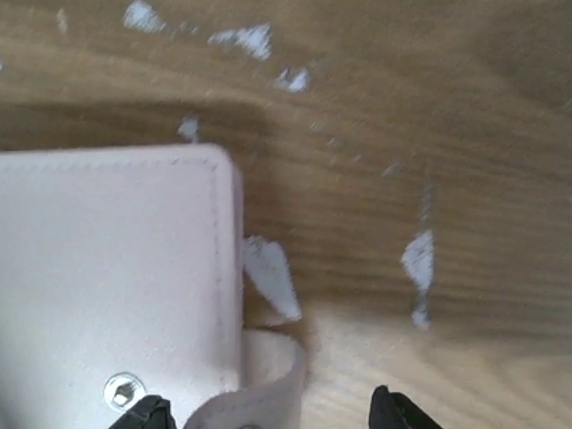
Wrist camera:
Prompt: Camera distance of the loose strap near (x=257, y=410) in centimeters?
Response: 9.2 cm.

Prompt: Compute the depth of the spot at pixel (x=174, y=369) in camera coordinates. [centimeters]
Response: 11.1 cm.

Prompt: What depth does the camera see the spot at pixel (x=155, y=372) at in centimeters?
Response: 11.2 cm.

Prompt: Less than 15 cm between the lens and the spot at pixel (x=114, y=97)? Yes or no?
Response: Yes.

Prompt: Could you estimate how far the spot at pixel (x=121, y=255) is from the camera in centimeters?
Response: 10.9 cm.

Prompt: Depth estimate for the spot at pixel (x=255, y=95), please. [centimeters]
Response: 11.7 cm.

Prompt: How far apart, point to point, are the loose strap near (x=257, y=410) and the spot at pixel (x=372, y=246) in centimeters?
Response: 4.6 cm.

